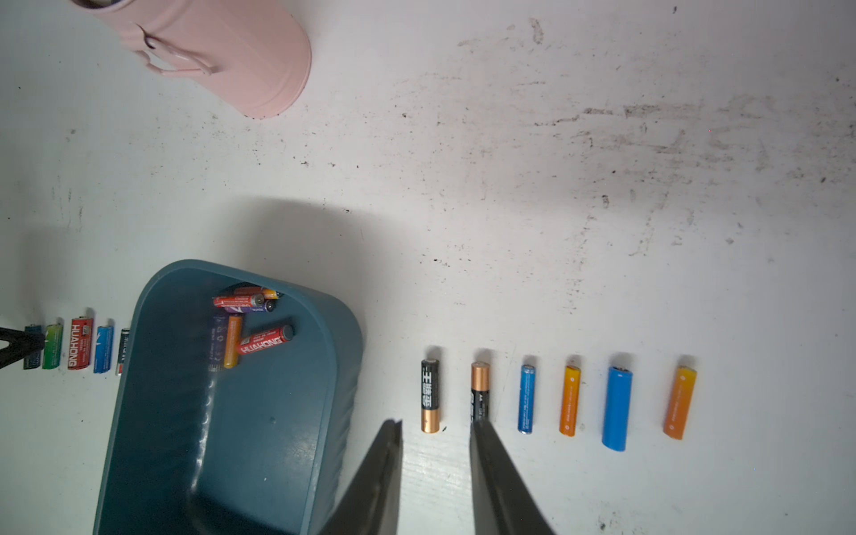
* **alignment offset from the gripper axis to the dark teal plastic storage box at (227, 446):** left 18.1 cm, then down 16.6 cm
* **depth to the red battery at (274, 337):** 24.7 cm
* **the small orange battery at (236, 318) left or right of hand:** left
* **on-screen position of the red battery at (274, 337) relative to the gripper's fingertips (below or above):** above
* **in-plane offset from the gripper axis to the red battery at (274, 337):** left 12.8 cm, then down 7.1 cm
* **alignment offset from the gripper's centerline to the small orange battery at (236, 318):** left 16.9 cm, then down 6.7 cm
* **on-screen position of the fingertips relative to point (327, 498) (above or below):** above
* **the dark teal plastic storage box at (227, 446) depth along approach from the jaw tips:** 10.8 cm
